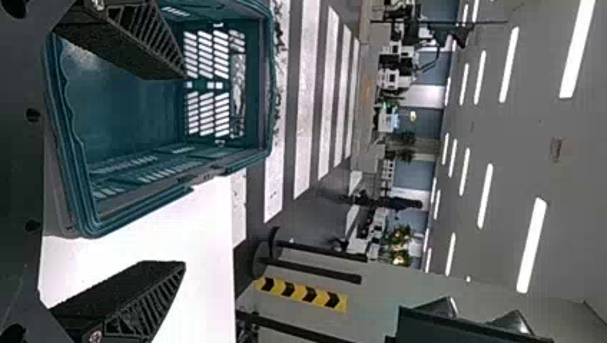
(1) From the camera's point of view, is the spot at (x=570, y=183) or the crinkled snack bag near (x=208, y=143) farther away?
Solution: I'd need a view that shows the crinkled snack bag, and this one doesn't.
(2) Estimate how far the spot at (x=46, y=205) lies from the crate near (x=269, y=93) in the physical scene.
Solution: The crate near (x=269, y=93) and the spot at (x=46, y=205) are 1.0 ft apart.
